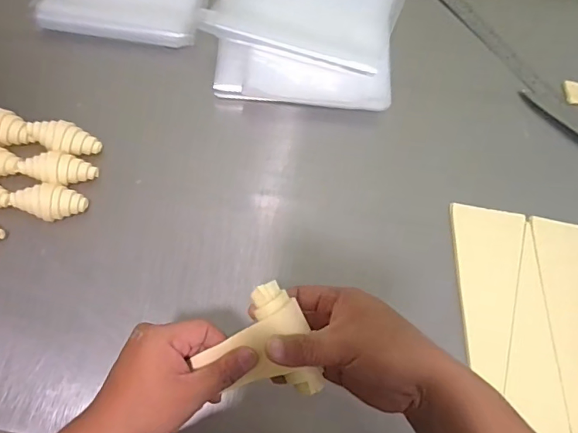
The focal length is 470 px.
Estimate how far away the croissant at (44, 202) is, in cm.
61.1
